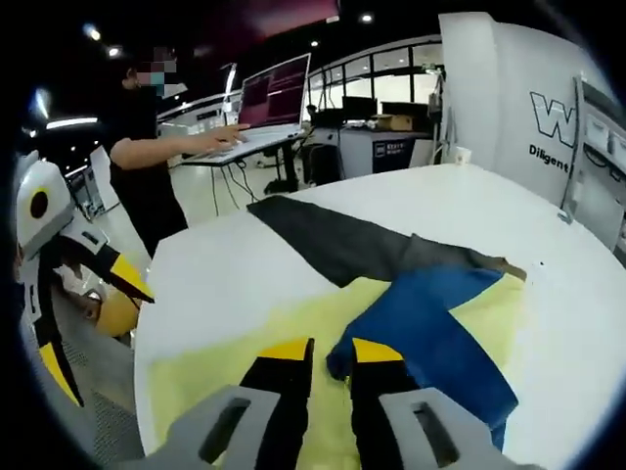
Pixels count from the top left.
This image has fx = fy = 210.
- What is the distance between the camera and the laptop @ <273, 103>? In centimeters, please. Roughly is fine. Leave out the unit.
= 53
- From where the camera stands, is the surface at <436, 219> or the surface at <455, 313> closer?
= surface at <455, 313>
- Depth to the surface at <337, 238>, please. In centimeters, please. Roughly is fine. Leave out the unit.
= 30
